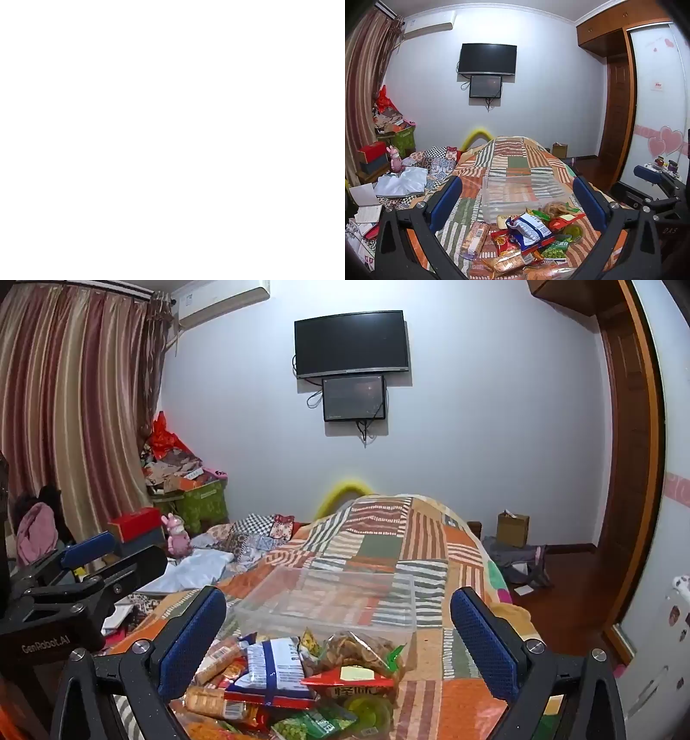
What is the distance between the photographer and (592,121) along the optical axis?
2.098 meters

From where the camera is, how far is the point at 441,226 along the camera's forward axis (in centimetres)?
6.3

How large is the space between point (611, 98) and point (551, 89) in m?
1.170

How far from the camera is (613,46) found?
124.5cm

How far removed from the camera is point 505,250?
0.201 meters

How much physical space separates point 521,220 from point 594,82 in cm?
244.7

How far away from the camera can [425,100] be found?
4.613ft

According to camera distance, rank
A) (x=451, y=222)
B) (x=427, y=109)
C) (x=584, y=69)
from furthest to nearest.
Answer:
(x=584, y=69) > (x=427, y=109) > (x=451, y=222)

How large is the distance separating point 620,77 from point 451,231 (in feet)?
8.672

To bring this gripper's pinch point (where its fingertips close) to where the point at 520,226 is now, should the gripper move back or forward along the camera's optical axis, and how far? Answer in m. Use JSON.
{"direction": "forward", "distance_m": 0.086}

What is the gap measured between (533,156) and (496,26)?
1818 mm

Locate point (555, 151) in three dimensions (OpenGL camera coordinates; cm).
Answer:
(49.6, -16.2, -171.7)

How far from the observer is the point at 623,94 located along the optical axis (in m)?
1.571

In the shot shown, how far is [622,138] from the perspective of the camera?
165.8 centimetres

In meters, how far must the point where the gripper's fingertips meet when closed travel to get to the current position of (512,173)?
0.502

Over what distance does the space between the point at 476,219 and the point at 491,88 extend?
1.494m

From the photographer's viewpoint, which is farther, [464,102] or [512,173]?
[464,102]

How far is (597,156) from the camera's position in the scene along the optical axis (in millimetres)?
2256

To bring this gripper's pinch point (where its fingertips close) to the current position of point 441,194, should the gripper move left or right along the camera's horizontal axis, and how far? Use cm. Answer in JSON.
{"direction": "left", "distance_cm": 5.4}

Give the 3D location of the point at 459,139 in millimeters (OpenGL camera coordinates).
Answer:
(-789, -7, -1665)

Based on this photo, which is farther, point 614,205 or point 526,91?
point 526,91

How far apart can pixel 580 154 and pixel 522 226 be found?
2.314 m

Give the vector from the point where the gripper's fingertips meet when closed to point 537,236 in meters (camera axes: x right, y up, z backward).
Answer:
(0.037, -0.149, -0.068)

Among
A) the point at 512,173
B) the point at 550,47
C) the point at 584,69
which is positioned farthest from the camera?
the point at 584,69

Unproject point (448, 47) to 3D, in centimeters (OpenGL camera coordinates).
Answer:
(-93.5, 124.4, -127.8)

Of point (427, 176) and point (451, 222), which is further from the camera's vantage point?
point (427, 176)

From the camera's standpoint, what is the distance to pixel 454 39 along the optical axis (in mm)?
1264
